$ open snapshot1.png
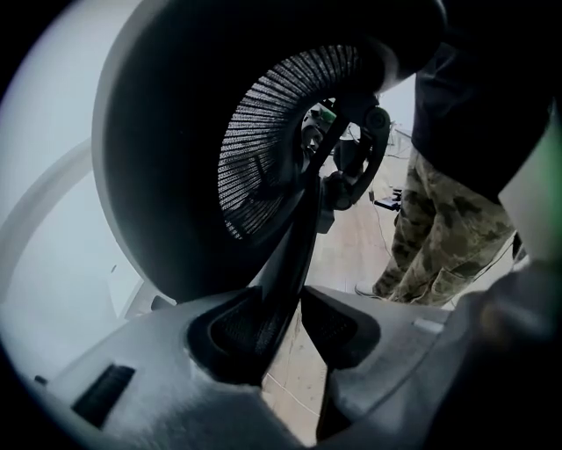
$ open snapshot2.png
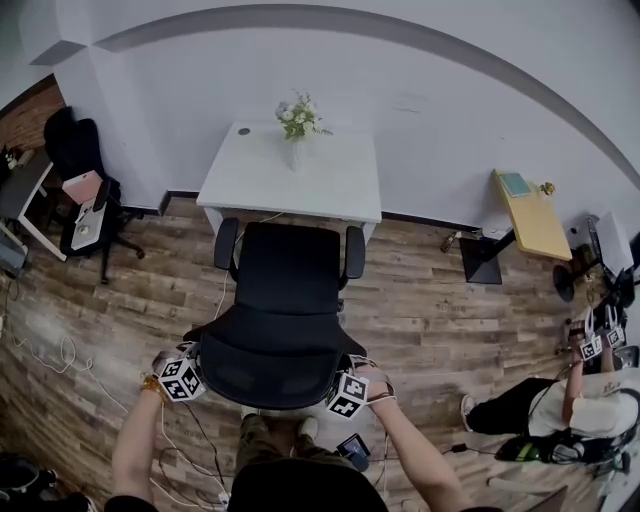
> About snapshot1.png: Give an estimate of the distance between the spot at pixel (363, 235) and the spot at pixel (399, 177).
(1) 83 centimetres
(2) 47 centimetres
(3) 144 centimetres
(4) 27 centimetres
(3)
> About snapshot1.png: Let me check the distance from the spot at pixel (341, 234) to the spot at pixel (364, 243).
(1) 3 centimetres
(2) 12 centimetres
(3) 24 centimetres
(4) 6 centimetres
(3)
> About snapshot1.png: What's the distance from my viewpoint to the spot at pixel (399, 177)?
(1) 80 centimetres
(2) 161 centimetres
(2)
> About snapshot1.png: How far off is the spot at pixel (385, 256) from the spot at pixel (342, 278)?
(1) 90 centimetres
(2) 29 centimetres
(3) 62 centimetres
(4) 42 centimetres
(4)
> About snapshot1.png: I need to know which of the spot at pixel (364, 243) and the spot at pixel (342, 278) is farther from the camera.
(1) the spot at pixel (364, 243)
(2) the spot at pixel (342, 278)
(1)
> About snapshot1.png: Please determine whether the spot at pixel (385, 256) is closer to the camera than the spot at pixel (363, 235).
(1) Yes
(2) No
(1)
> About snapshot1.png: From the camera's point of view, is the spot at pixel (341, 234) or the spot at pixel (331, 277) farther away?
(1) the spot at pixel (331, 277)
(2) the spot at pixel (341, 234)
(2)
